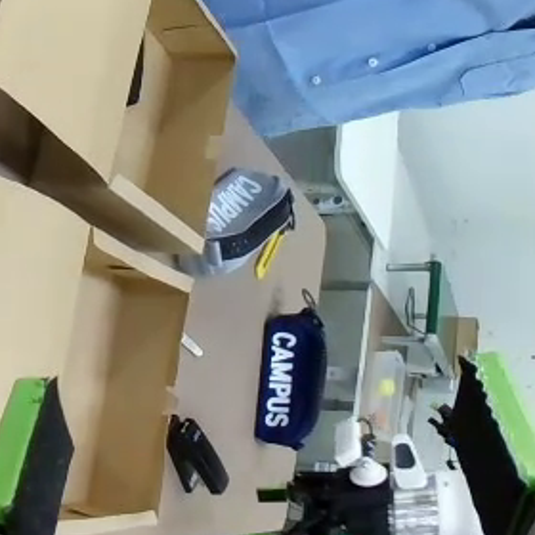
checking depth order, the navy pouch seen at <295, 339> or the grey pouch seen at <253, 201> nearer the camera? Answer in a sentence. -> Between the grey pouch seen at <253, 201> and the navy pouch seen at <295, 339>, the nearer to the camera turns out to be the grey pouch.
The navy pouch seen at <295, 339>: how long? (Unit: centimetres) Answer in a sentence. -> The span of the navy pouch seen at <295, 339> along its longest direction is 22 centimetres.
